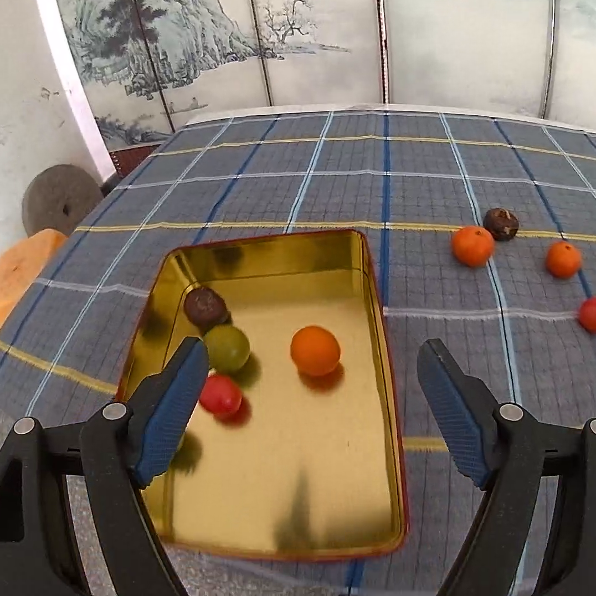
After spinning the image a half circle, would the grey checked cloth located at (421, 175) lie right or left of centre?
A) left
B) right
Answer:
A)
For someone facing the lens head-on, which arm, left or right, would have to reach across their body to touch the dark brown wrinkled fruit located at (205, 306)?
A) right
B) left
Answer:
B)
Poking the grey checked cloth located at (421, 175) so it moves toward the image's vertical centre line: right or left side?
A) left
B) right
Answer:
B)
